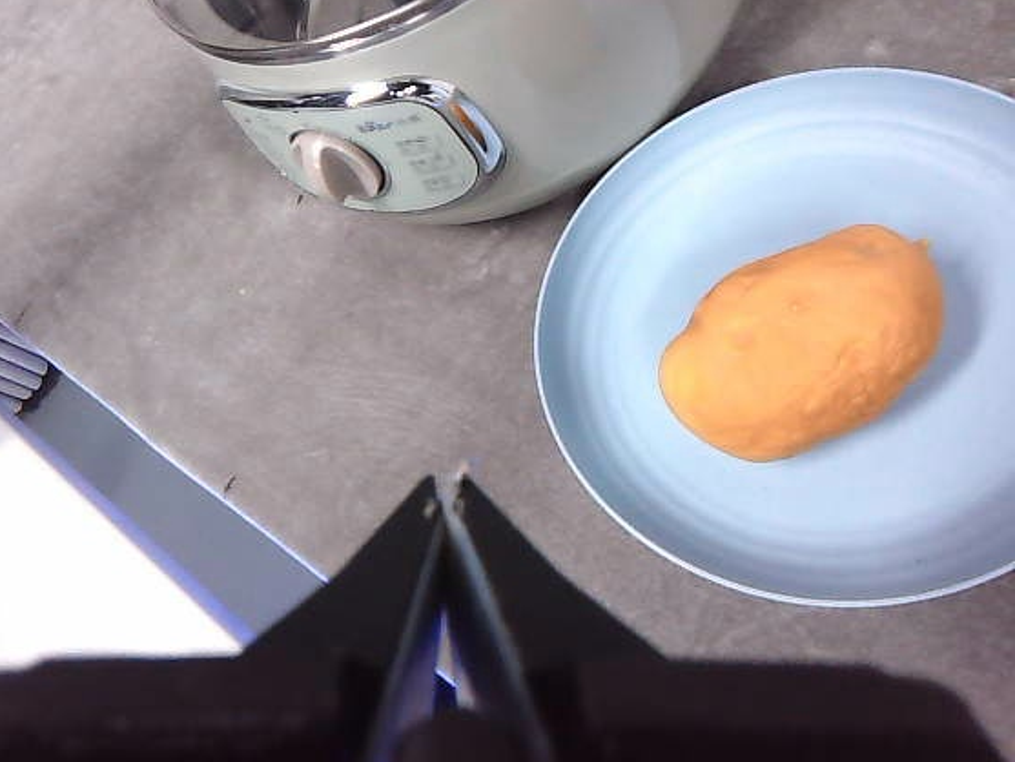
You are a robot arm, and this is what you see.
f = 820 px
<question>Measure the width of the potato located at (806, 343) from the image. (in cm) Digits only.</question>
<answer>6.1</answer>
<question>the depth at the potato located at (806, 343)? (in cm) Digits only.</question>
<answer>25.2</answer>
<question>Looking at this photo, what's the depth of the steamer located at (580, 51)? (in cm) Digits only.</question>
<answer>29.4</answer>
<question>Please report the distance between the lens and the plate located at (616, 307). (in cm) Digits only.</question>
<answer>34.0</answer>
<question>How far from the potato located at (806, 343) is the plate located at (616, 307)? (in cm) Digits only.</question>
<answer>9.7</answer>
